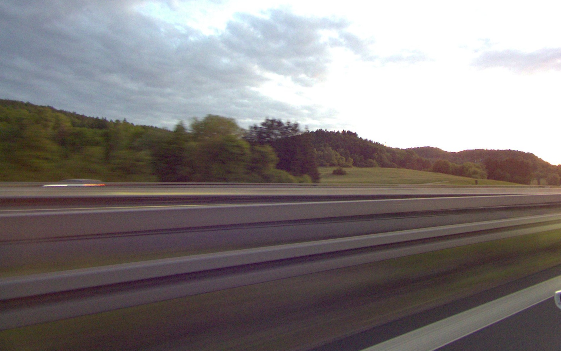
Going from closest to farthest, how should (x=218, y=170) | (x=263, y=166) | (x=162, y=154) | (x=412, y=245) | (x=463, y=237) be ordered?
(x=412, y=245), (x=463, y=237), (x=218, y=170), (x=263, y=166), (x=162, y=154)

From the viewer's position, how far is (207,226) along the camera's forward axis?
2876 millimetres

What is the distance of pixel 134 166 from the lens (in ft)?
163

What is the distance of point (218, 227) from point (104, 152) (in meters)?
54.0

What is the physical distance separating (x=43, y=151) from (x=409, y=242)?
5359cm

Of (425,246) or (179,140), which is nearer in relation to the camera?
(425,246)

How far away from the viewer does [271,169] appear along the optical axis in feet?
200

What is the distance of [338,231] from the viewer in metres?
8.77

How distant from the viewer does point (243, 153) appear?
58.7 meters

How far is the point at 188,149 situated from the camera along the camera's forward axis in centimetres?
6414

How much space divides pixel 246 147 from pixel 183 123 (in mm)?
30286

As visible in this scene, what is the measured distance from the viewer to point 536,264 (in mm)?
5364

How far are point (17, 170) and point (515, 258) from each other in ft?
180

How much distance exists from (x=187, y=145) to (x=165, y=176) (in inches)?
363

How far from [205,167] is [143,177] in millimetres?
10372

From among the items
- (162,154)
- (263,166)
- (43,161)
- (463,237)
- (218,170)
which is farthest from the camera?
(162,154)

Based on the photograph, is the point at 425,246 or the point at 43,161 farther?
the point at 43,161

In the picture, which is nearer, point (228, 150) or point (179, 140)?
point (228, 150)

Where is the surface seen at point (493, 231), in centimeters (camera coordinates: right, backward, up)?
(374, -523, -94)

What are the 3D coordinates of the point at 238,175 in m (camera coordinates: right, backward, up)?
(-8.01, -56.41, 0.07)

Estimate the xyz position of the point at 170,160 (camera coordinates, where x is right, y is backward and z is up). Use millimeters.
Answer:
(-24254, -65738, 3106)

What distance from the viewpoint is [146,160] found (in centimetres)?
5046

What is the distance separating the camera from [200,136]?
245ft
